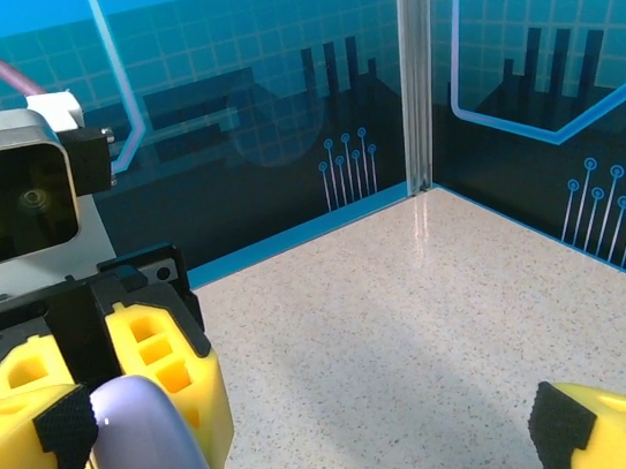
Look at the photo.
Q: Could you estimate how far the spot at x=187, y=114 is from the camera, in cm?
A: about 69.2 cm
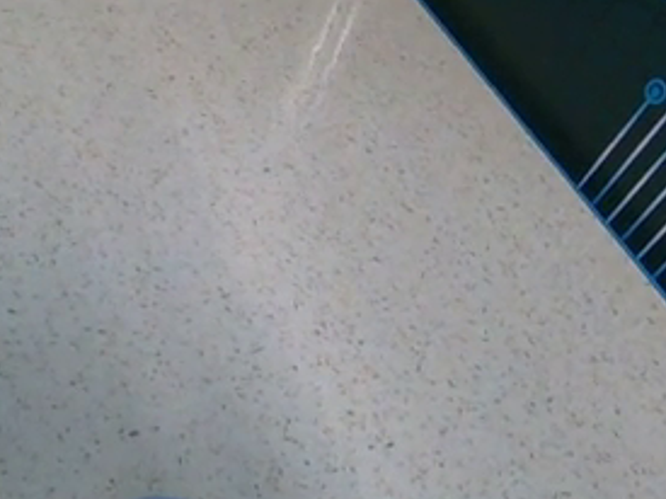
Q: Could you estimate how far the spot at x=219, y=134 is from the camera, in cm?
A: about 65.0 cm
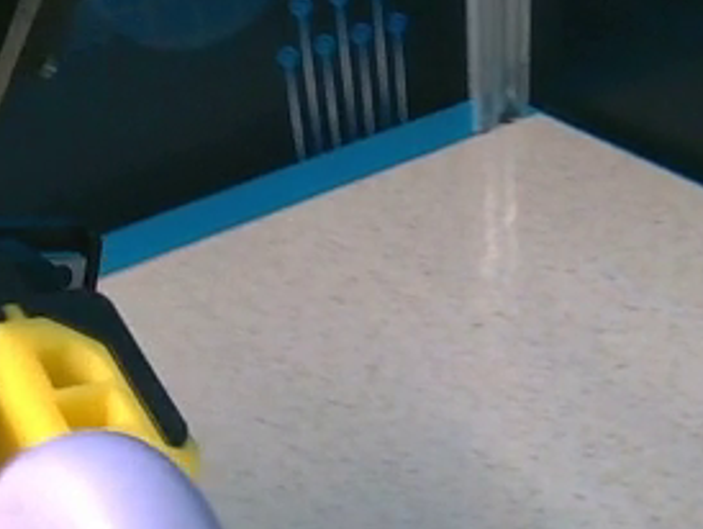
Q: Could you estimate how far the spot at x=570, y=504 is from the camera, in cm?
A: about 51.9 cm
